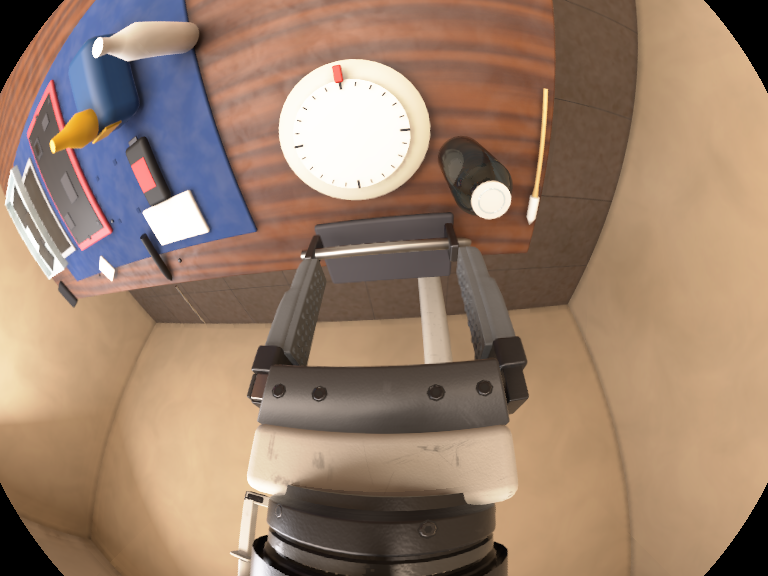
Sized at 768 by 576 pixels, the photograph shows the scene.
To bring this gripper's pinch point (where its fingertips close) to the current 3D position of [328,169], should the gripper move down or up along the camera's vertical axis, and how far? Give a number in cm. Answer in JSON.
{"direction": "up", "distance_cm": 14.0}

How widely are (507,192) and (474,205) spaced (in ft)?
0.114

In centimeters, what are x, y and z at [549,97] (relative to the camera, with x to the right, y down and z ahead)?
(22.2, -25.5, 23.0)

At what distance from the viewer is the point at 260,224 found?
1.310ft

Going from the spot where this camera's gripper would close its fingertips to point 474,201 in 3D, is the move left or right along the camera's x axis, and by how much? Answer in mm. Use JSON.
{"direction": "right", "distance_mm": 82}

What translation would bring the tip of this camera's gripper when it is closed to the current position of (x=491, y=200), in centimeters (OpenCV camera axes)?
(9.8, -7.0, 9.0)

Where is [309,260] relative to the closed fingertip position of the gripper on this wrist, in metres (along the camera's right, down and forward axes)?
(-0.040, -0.002, -0.004)

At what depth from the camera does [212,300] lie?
1.751 m

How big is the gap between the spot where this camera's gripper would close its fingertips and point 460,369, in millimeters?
75

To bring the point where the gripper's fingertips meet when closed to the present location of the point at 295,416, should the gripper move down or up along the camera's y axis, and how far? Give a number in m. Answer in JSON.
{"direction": "down", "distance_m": 0.047}

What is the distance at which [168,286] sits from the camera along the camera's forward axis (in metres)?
1.655

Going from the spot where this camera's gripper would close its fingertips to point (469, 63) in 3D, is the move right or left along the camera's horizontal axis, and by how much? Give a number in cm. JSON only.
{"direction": "right", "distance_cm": 10.1}

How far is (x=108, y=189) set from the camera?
298 mm

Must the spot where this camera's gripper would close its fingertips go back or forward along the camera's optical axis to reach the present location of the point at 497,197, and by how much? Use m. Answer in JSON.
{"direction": "forward", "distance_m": 0.087}

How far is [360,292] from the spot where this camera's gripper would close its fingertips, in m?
1.505

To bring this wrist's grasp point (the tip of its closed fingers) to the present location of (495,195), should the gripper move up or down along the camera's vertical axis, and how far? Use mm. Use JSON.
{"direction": "up", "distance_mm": 74}

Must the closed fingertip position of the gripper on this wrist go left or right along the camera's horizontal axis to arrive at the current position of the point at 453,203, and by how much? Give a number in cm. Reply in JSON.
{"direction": "right", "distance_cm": 10.2}

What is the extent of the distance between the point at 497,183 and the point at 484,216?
3.7cm

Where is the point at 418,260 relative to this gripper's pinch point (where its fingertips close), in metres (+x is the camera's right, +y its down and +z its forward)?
(0.056, -0.035, 0.304)

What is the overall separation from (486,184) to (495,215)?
0.117 ft
